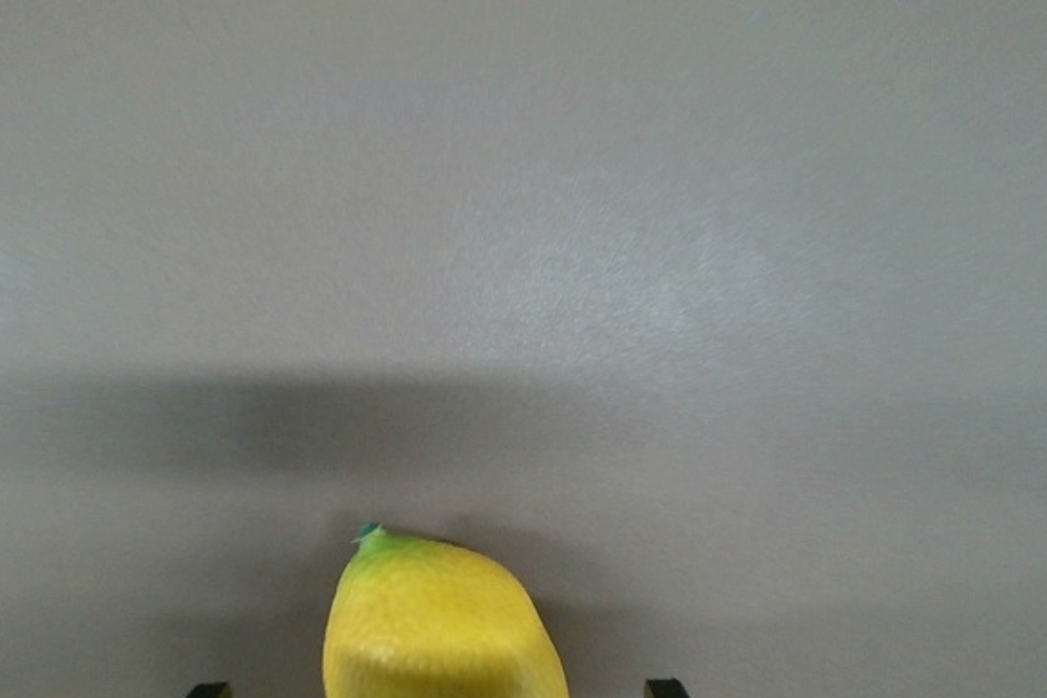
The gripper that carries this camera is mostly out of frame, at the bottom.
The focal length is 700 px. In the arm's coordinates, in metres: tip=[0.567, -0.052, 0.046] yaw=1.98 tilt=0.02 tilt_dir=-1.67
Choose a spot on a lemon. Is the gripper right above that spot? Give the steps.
Lemon: pixel (449, 695)
Going straight down, the gripper lands at: (441, 691)
Offset right in the image ≈ 0.002 m
Offset up in the image ≈ 0.002 m
Image right, in the arm's axes = (cos(yaw), sin(yaw)) = (cos(1.98), sin(1.98)) = (-0.398, 0.917)
Image up, in the arm's axes = (-sin(yaw), cos(yaw)) = (-0.917, -0.398)
Move = offset right × image right + offset up × image up = 0.002 × (-0.398, 0.917) + 0.002 × (-0.917, -0.398) = (-0.003, 0.001) m
Target = tip + move = (0.567, -0.052) + (-0.003, 0.001) = (0.564, -0.051) m
Distance to move = √((-0.003)² + 0.001²) = 0.003 m
Lined up (within 0.02 m)? 0.003 < 0.02, so yes
